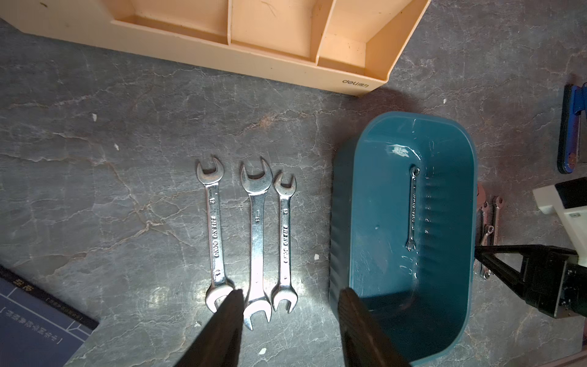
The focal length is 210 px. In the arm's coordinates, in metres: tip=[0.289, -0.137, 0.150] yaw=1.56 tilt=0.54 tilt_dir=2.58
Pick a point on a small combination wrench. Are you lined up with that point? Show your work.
Small combination wrench: pixel (221, 287)
Where the gripper would land: (253, 230)
Gap right in the image ~ -0.034 m
Gap up in the image ~ -0.054 m
Image right, in the arm's axes = (cos(yaw), sin(yaw)) = (cos(1.56), sin(1.56)) = (0.011, 1.000)
Image up, in the arm's axes = (-sin(yaw), cos(yaw)) = (-1.000, 0.011)
Move = gap right * image right + gap up * image up = -0.034 * (0.011, 1.000) + (-0.054) * (-1.000, 0.011) = (0.054, -0.035) m
New position = tip + move = (0.289, -0.137) + (0.054, -0.035) = (0.343, -0.172) m
Length of the move = sqrt(0.054**2 + (-0.035)**2) = 0.064 m
Lined up (within 0.02 m)? 0.064 >= 0.02, so no
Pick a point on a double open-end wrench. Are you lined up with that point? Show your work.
Double open-end wrench: pixel (284, 293)
Where the gripper would land: (253, 230)
Gap right in the image ~ 0.035 m
Gap up in the image ~ -0.072 m
Image right, in the arm's axes = (cos(yaw), sin(yaw)) = (cos(1.56), sin(1.56)) = (0.011, 1.000)
Image up, in the arm's axes = (-sin(yaw), cos(yaw)) = (-1.000, 0.011)
Move = gap right * image right + gap up * image up = 0.035 * (0.011, 1.000) + (-0.072) * (-1.000, 0.011) = (0.072, 0.034) m
New position = tip + move = (0.289, -0.137) + (0.072, 0.034) = (0.361, -0.103) m
Length of the move = sqrt(0.072**2 + 0.034**2) = 0.080 m
Lined up (within 0.02 m)? 0.080 >= 0.02, so no
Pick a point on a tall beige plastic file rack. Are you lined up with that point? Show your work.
Tall beige plastic file rack: pixel (331, 45)
Where the gripper would land: (253, 230)
Gap right in the image ~ 0.090 m
Gap up in the image ~ 0.198 m
Image right, in the arm's axes = (cos(yaw), sin(yaw)) = (cos(1.56), sin(1.56)) = (0.011, 1.000)
Image up, in the arm's axes = (-sin(yaw), cos(yaw)) = (-1.000, 0.011)
Move = gap right * image right + gap up * image up = 0.090 * (0.011, 1.000) + 0.198 * (-1.000, 0.011) = (-0.197, 0.092) m
New position = tip + move = (0.289, -0.137) + (-0.197, 0.092) = (0.092, -0.045) m
Length of the move = sqrt((-0.197)**2 + 0.092**2) = 0.217 m
Lined up (within 0.02 m)? 0.217 >= 0.02, so no
